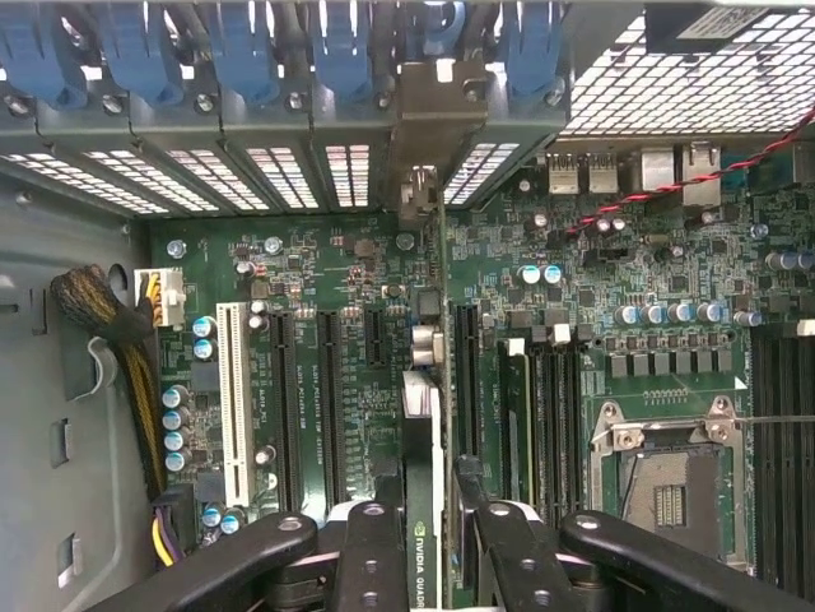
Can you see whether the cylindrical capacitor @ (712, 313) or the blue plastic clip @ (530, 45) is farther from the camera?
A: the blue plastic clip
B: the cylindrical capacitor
B
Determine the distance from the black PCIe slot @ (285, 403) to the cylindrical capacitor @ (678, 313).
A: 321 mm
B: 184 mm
B
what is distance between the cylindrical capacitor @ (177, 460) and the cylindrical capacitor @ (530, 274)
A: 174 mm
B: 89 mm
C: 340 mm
A
